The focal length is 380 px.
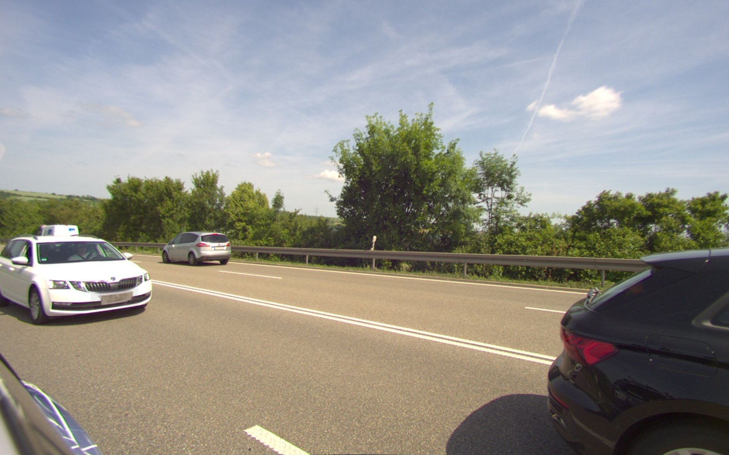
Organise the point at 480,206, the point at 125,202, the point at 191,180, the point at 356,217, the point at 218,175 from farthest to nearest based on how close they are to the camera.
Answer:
the point at 125,202, the point at 218,175, the point at 191,180, the point at 356,217, the point at 480,206

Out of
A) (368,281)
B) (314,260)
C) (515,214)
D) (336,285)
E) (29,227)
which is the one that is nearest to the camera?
(336,285)

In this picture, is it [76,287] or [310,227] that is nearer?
[76,287]

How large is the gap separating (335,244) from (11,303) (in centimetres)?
1454

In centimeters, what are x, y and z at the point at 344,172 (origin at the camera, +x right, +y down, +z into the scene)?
(-67, -251, 1829)

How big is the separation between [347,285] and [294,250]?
7741 mm

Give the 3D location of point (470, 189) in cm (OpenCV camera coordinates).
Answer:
(509, -163, 1729)

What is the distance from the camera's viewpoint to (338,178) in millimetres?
18553

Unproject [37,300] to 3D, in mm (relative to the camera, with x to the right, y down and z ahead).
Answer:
(-5929, 1332, 6982)

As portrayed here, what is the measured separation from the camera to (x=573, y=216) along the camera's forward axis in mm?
13906

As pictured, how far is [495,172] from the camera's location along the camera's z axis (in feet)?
48.0

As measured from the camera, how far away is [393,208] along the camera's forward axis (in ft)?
57.0

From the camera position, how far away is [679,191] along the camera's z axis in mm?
12877

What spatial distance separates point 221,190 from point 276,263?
15.1 meters

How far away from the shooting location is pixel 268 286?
10.9 metres

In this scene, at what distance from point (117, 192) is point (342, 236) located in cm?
2946

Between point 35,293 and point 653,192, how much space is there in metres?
17.1

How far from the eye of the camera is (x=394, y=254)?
14.5 meters

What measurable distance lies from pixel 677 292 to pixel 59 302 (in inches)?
358

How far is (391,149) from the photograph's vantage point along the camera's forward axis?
16525mm

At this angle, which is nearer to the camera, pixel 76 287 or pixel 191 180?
pixel 76 287

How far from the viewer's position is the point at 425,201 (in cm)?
1699

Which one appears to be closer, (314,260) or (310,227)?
(314,260)
